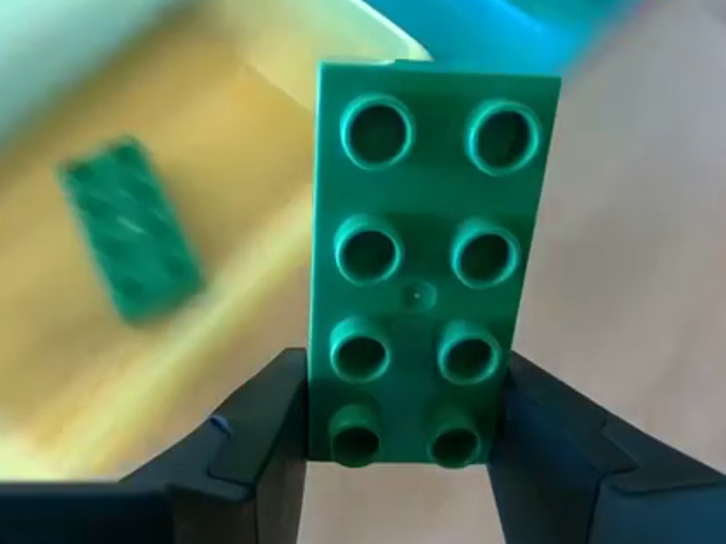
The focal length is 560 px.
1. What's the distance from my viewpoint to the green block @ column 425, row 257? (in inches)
3.2 in
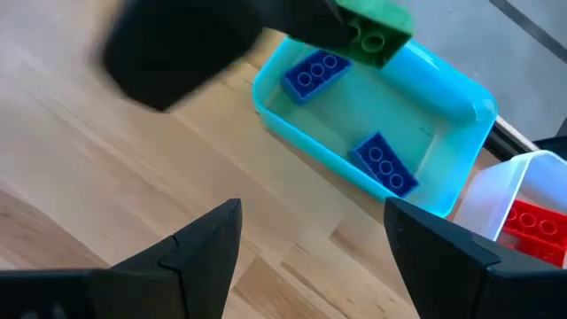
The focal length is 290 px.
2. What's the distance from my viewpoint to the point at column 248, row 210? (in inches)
10.7 in
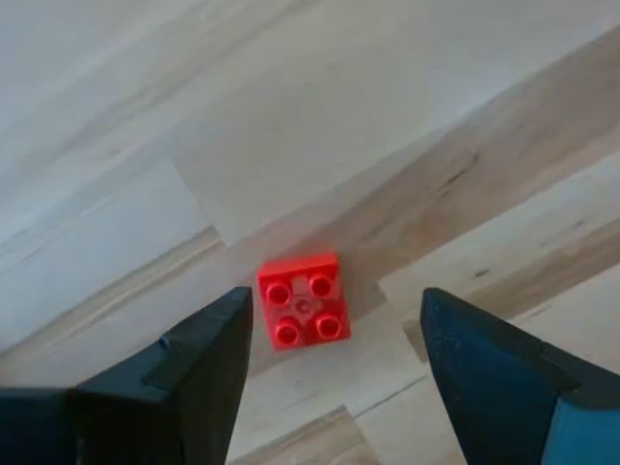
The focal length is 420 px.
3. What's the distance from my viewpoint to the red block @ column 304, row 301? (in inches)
6.3 in
